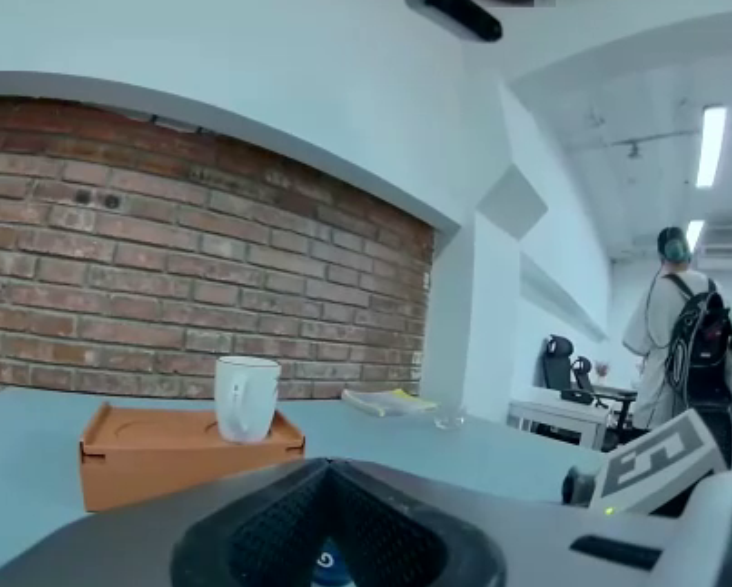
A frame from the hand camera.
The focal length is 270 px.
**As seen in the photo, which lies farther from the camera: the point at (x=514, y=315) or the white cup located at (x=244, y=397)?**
the point at (x=514, y=315)

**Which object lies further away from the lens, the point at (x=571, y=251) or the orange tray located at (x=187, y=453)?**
the point at (x=571, y=251)

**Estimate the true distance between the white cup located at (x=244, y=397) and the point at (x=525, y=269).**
165.7cm

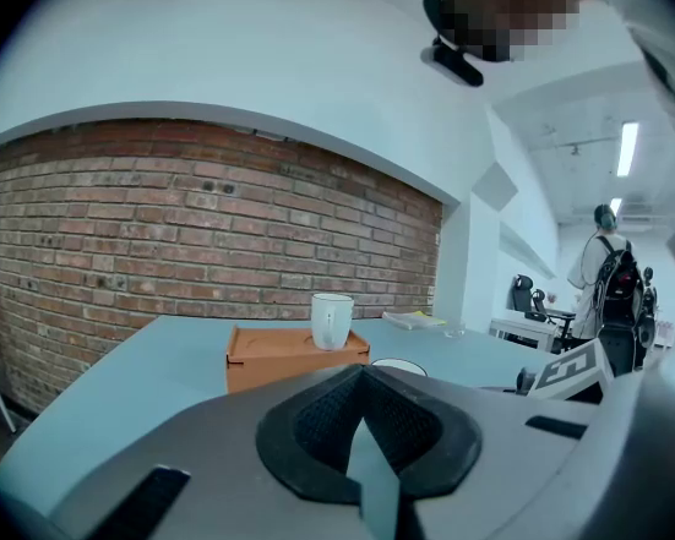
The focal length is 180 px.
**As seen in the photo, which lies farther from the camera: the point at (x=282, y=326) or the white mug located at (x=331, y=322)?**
the point at (x=282, y=326)

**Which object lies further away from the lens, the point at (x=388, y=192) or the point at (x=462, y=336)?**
the point at (x=388, y=192)

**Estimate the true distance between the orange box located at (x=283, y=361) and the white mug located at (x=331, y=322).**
9.5cm

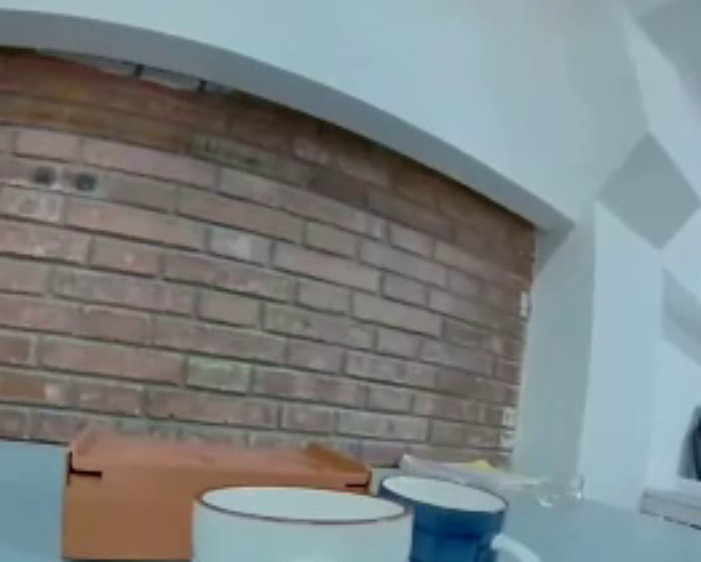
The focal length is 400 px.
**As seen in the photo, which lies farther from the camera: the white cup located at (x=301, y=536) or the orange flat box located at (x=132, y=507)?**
the orange flat box

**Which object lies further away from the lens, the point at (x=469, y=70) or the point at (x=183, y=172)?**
the point at (x=469, y=70)

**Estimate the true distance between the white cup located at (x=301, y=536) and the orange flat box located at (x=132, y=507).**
19.6cm

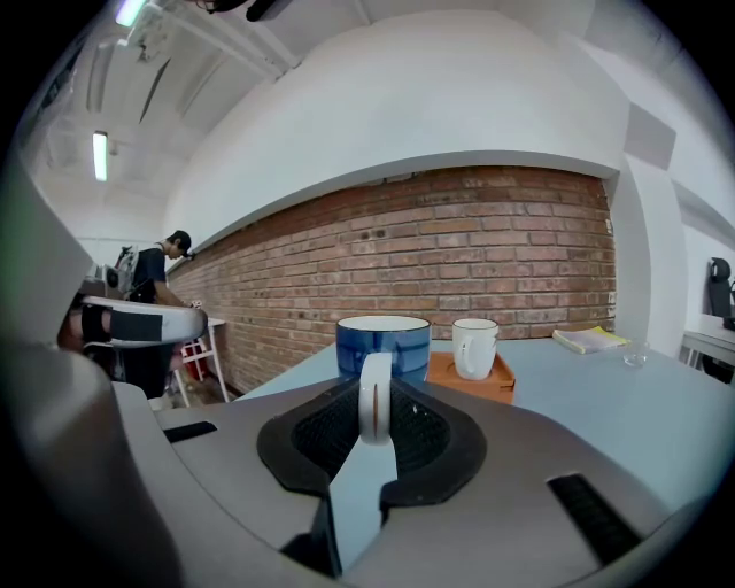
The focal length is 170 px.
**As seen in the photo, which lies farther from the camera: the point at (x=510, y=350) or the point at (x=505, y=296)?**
the point at (x=505, y=296)

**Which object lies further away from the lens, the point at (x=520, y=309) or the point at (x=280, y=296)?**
the point at (x=280, y=296)

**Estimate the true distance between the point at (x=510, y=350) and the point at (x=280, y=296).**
108.5cm

